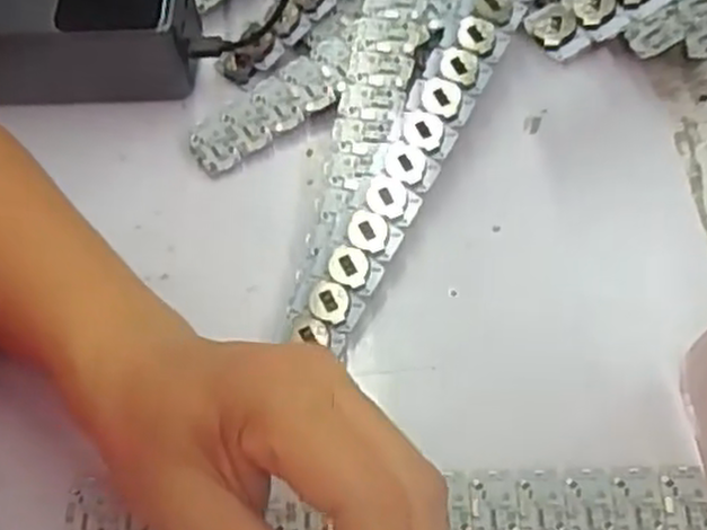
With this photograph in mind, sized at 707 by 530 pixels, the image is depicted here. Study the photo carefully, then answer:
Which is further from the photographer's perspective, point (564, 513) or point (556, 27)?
point (556, 27)

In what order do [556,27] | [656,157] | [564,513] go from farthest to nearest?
[656,157]
[556,27]
[564,513]

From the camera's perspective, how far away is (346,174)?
15.45 inches

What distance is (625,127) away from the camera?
41.6 cm

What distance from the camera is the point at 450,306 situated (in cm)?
37.5

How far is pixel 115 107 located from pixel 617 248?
0.255 metres

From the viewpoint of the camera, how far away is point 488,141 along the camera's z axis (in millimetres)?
402

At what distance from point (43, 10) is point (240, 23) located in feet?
0.323

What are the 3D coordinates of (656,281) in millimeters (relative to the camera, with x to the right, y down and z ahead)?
(132, 8, 378)

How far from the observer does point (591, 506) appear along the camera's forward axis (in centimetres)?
32.5

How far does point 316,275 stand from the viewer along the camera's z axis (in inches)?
14.54

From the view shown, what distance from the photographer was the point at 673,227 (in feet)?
1.275

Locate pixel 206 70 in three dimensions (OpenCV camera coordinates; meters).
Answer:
(-0.076, -0.098, 0.436)

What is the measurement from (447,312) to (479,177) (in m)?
0.067

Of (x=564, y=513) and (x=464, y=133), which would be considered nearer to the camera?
(x=564, y=513)

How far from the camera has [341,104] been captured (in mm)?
411

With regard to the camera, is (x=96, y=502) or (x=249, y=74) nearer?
(x=96, y=502)

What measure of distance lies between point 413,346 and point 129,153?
0.566ft

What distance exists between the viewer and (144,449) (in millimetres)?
239

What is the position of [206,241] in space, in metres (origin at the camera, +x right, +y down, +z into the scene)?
(-0.068, -0.010, 0.389)

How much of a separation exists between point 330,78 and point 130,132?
104 mm

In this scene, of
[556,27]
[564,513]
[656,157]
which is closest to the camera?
[564,513]
